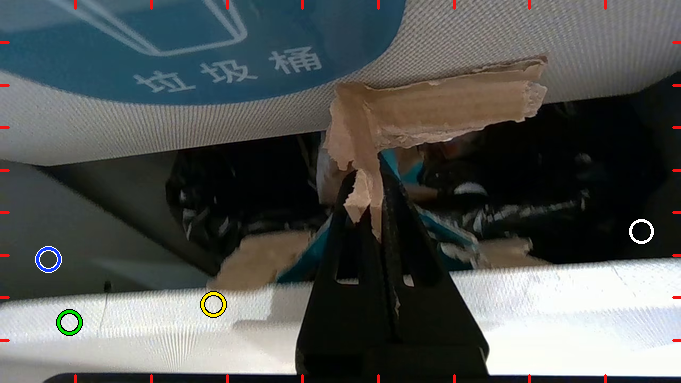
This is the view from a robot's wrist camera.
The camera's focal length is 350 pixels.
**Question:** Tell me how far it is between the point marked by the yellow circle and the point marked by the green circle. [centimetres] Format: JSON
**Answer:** {"estimate_cm": 6.4}

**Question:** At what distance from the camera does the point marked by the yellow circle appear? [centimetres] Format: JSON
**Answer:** {"estimate_cm": 13.6}

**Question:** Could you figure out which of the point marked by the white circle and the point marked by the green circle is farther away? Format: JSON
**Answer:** {"estimate": "point marked by the white circle"}

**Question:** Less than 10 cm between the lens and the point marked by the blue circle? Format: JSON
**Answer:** {"estimate": false}

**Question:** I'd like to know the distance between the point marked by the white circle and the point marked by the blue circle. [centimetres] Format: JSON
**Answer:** {"estimate_cm": 43.2}

